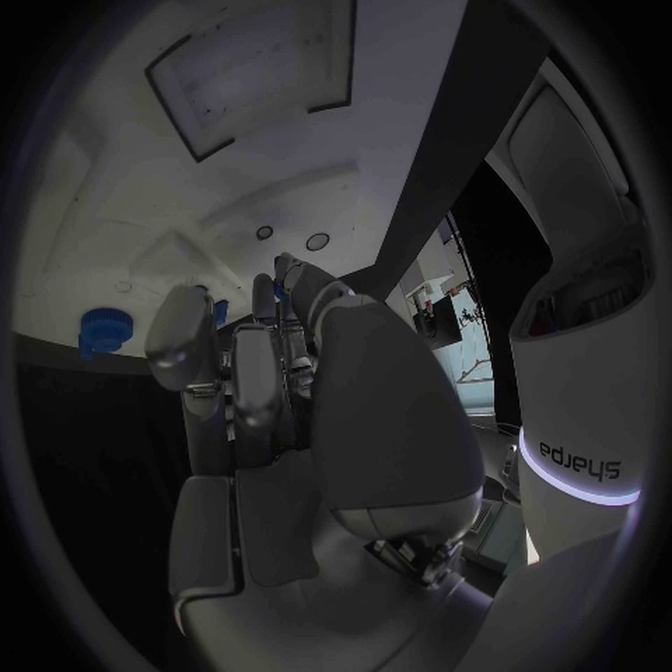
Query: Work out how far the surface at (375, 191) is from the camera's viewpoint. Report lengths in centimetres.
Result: 13.4 cm or so.
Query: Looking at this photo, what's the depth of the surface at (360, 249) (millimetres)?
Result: The surface at (360, 249) sits about 214 mm away.
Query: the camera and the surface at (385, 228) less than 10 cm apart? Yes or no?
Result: No.
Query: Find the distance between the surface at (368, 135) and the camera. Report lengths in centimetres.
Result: Depth: 8.7 cm.
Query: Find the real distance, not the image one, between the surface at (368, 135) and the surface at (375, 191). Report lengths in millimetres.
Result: I get 49 mm.
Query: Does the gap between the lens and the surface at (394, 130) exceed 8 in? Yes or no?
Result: No.
